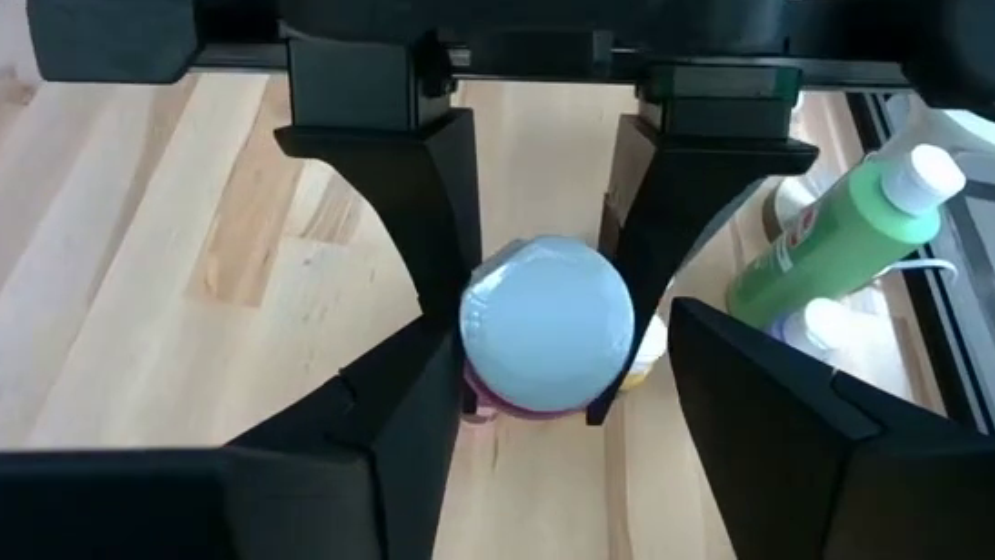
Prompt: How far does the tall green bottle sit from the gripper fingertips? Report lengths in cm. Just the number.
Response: 24.2

